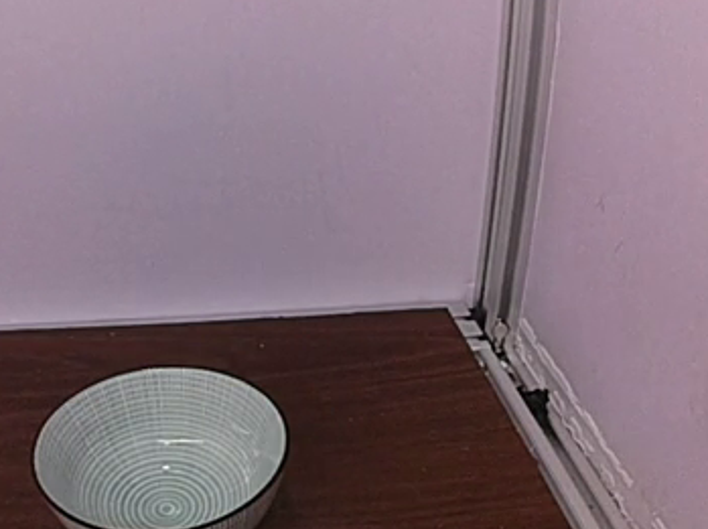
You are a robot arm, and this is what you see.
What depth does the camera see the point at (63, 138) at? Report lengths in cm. About 44 cm
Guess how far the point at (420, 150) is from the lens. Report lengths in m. About 0.49 m
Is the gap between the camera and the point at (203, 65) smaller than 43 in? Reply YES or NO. YES
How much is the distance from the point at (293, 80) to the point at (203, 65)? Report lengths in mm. About 61 mm
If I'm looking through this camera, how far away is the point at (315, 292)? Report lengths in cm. About 52 cm
